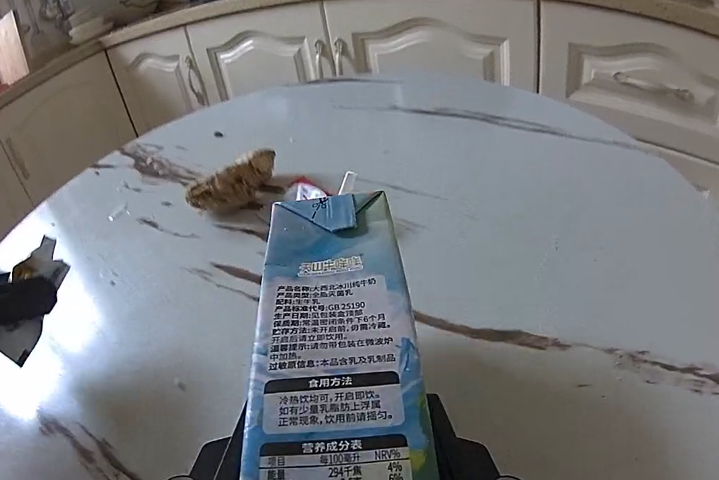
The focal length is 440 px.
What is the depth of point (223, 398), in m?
0.174
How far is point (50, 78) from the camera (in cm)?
96.1
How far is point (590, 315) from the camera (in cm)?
17.2
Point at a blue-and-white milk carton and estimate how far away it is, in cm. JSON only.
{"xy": [337, 362], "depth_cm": 9.3}
